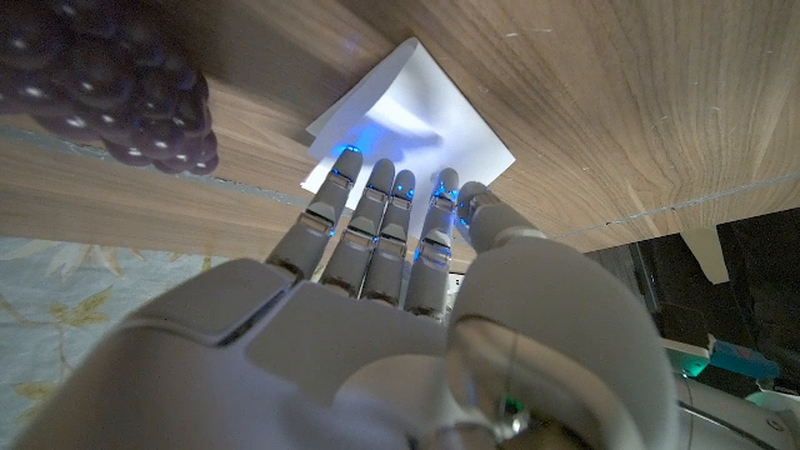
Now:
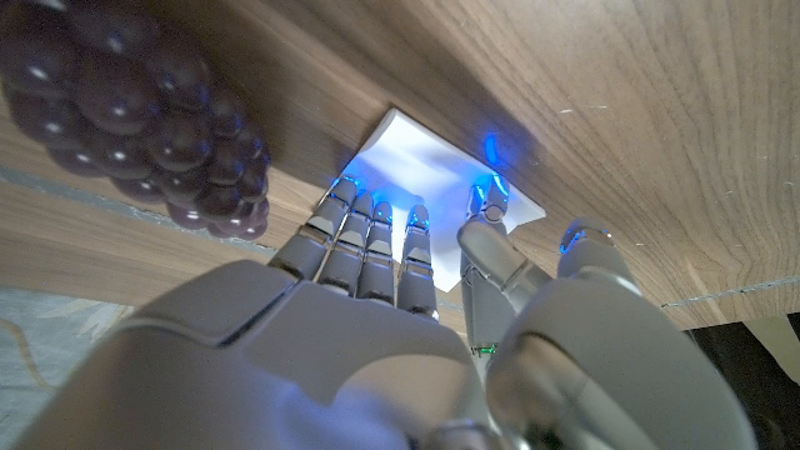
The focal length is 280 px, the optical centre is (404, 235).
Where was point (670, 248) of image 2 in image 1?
[613, 171]
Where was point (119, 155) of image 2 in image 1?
[33, 92]
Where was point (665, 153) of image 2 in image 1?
[607, 79]
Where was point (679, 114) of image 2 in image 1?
[619, 39]
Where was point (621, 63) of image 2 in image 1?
out of view
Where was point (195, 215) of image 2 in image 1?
[137, 152]
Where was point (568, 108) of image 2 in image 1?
[513, 31]
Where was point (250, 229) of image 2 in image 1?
[200, 164]
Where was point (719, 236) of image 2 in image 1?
[655, 159]
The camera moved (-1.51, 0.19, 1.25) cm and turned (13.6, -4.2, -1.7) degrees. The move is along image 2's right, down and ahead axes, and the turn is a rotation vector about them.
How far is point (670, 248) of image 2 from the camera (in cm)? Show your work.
In image 1: (613, 171)
Lens distortion: small
Corrected for the turn = (613, 171) rotated by (-13.6, 4.2, 1.7) degrees = (642, 244)
Shift in x = 642 - 670 = -28 px
Pixels from centre = 642 - 404 = 238 px
Depth = (focal length * move right - pixels from centre * move ahead) / shift = (280 * (-1.51) - 238 * 1.25) / (-28) = (-422.8 - 297.5) / (-28) = -720.3 / (-28) = 25.7 cm
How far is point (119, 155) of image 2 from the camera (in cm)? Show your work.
In image 1: (33, 92)
Lens distortion: small, but non-square pixels can throw off triangulation
Depth by eye ~ 8.9 cm
